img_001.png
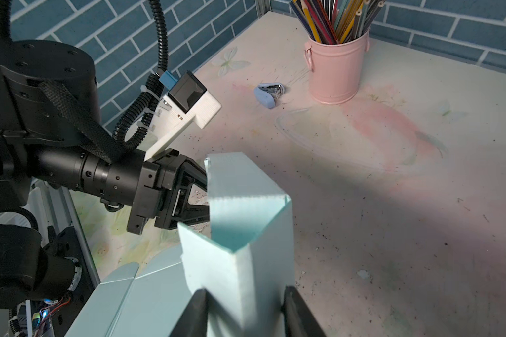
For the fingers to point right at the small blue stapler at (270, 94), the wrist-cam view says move up.
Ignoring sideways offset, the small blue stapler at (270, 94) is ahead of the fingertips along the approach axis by 41 cm.
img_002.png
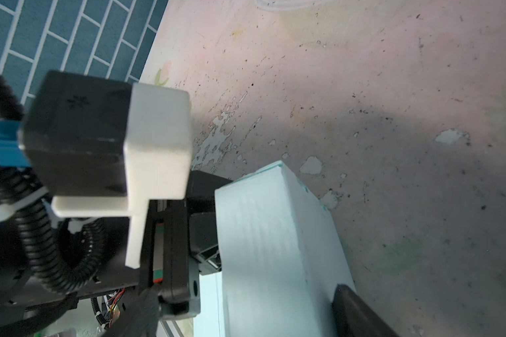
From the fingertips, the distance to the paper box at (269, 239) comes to 3 cm.
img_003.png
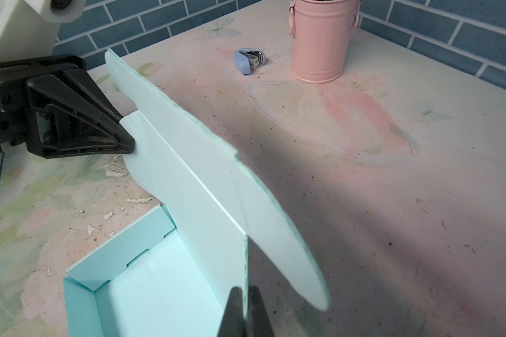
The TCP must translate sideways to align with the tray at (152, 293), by 9 cm left.
